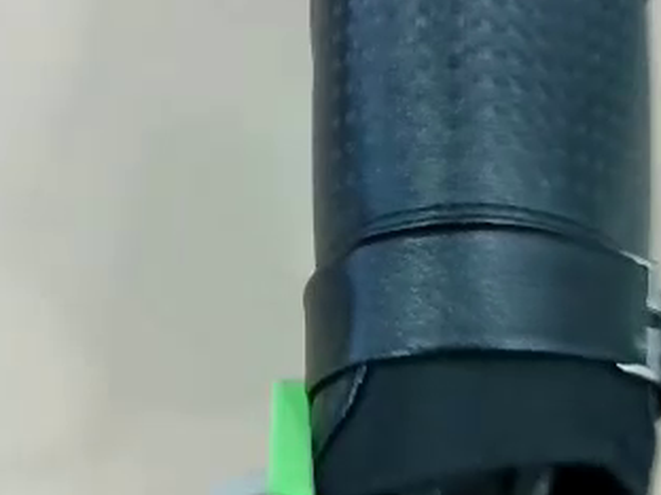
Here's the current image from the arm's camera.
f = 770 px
(1) Tell me the distance from the viewpoint to the spot at pixel [575, 413]. No need to be exact.
Solution: 118 mm
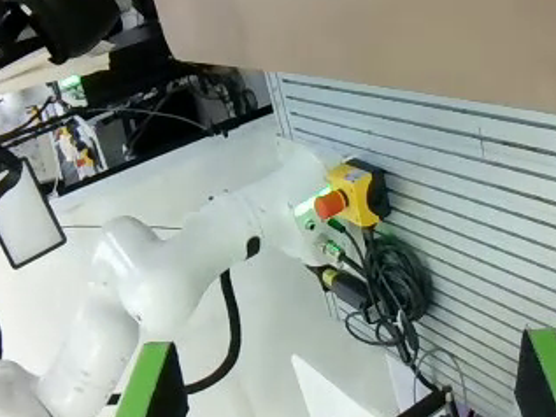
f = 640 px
(2) Tell me the distance from the viewpoint to the spot at pixel [134, 114]. No need to be exact.
Solution: 3784 mm
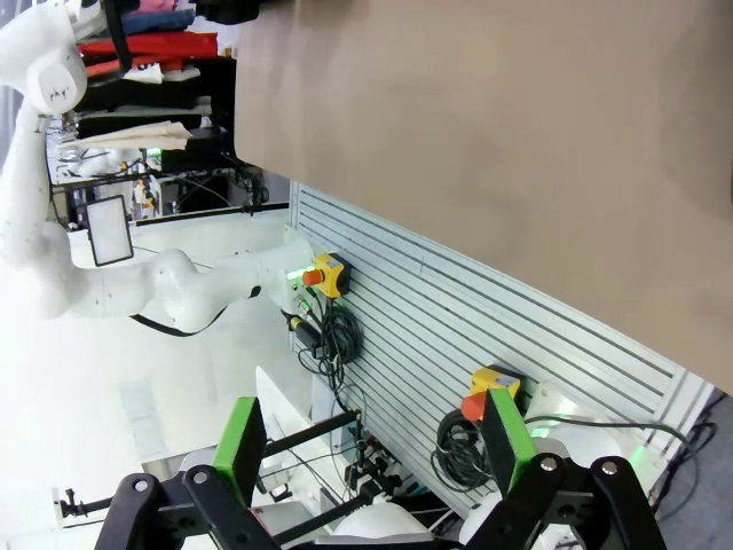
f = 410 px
(3) Tell me the distance from the viewpoint to the spot at pixel [243, 339]. No need to be exact.
Solution: 1391 mm
